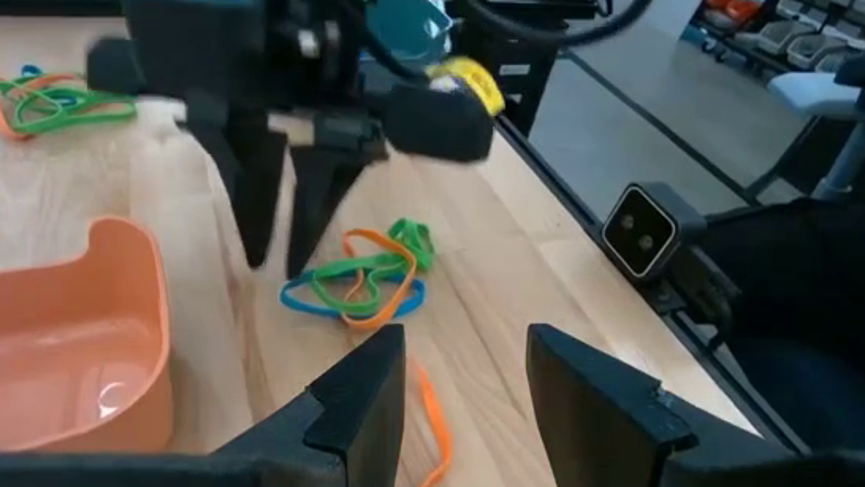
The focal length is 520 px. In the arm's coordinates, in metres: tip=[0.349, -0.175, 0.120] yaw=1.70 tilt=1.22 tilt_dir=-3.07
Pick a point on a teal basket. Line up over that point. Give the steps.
Teal basket: at (411, 26)
Spot straight below the gripper: below the image
Gap right in the image ≈ -0.014 m
Gap up in the image ≈ 0.445 m
Image right, in the arm's axes = (cos(yaw), sin(yaw)) = (cos(1.70), sin(1.70)) = (-0.129, 0.992)
Image up, in the arm's axes = (-sin(yaw), cos(yaw)) = (-0.992, -0.129)
Move = gap right × image right + gap up × image up = -0.014 × (-0.129, 0.992) + 0.445 × (-0.992, -0.129) = (-0.440, -0.071) m
Goal = tip + move = (0.349, -0.175) + (-0.440, -0.071) = (-0.091, -0.246) m
Distance to move = √((-0.440)² + (-0.071)²) = 0.446 m
Lined up before moving (within 0.02 m)? 0.446 ≥ 0.02, so no
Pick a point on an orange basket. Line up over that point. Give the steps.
Orange basket: at (41, 340)
Spot straight below the gripper: below the image
Gap right in the image ≈ -0.167 m
Gap up in the image ≈ 0.080 m
Image right, in the arm's axes = (cos(yaw), sin(yaw)) = (cos(1.70), sin(1.70)) = (-0.129, 0.992)
Image up, in the arm's axes = (-sin(yaw), cos(yaw)) = (-0.992, -0.129)
Move = gap right × image right + gap up × image up = -0.167 × (-0.129, 0.992) + 0.080 × (-0.992, -0.129) = (-0.058, -0.176) m
Goal = tip + move = (0.349, -0.175) + (-0.058, -0.176) = (0.291, -0.351) m
Distance to move = √((-0.058)² + (-0.176)²) = 0.185 m
Lined up before moving (within 0.02 m)? 0.185 ≥ 0.02, so no
